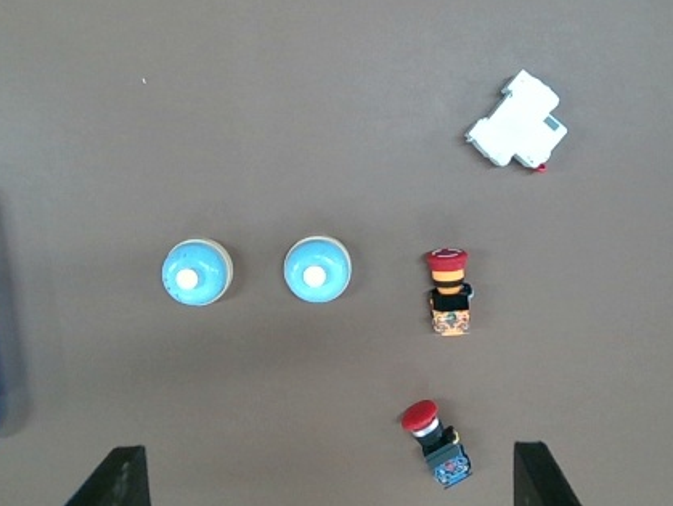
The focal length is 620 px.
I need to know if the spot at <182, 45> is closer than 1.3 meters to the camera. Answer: yes
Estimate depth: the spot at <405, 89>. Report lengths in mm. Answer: 569 millimeters
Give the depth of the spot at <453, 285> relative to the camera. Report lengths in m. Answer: 0.568 meters
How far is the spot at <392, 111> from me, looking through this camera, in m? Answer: 0.574 meters
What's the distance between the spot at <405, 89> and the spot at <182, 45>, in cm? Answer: 21.2 centimeters
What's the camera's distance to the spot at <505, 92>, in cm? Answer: 54.8 centimeters
